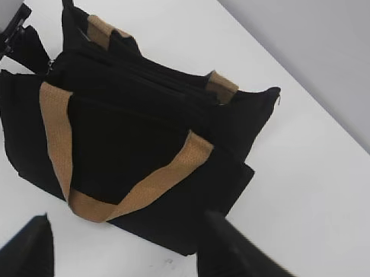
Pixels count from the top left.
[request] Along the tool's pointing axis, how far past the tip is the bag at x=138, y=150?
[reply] 20.8 cm.
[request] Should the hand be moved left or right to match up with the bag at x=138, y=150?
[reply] Right.
